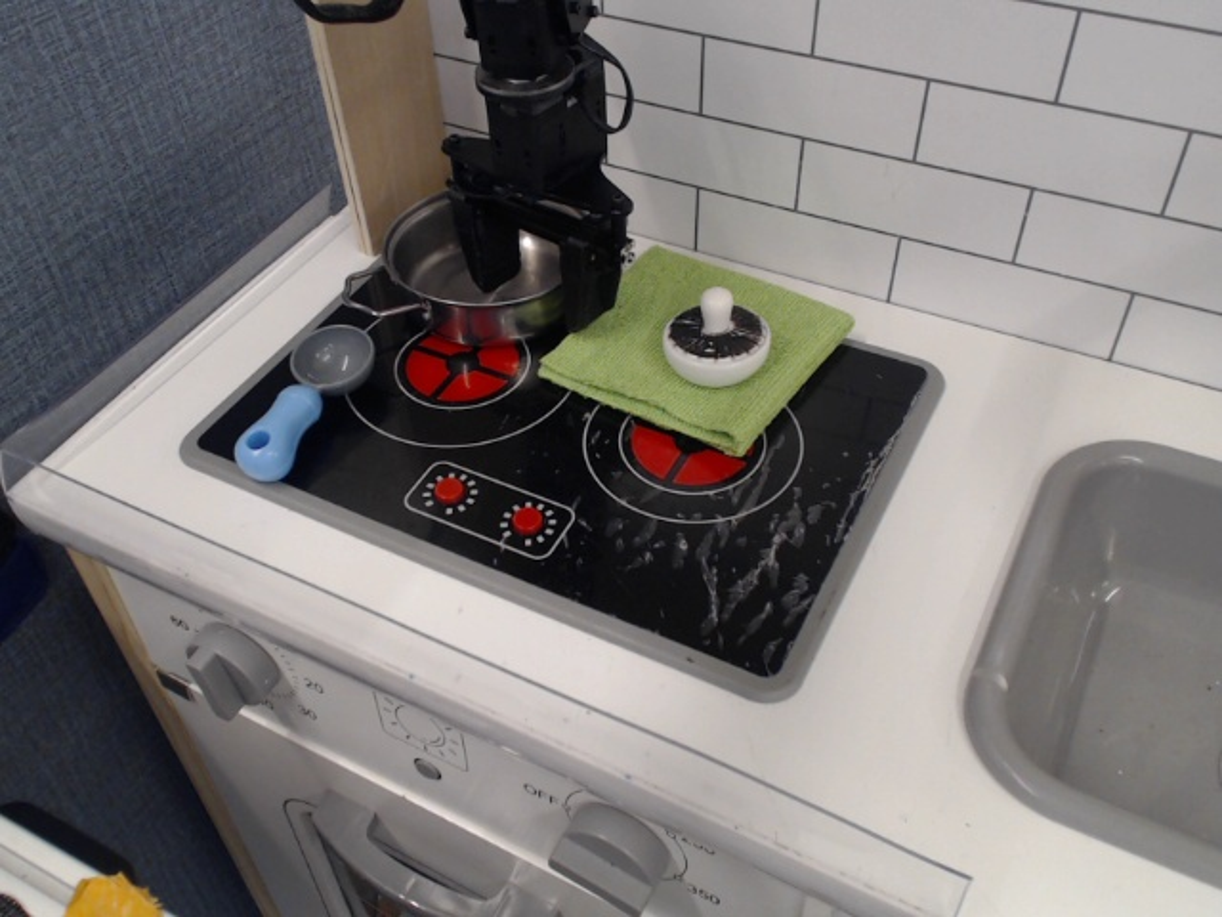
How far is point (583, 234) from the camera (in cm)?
48.2
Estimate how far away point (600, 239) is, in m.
0.483
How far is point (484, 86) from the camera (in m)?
0.454
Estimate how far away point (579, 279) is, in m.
0.491
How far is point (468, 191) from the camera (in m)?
0.513
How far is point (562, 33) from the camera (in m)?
0.450
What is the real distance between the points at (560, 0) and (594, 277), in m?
0.111
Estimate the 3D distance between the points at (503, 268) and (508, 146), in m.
0.081
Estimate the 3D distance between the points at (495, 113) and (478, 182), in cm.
4.9
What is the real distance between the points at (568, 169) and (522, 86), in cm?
4.7
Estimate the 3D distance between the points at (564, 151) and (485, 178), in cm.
5.1
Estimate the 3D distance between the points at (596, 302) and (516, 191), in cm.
6.2
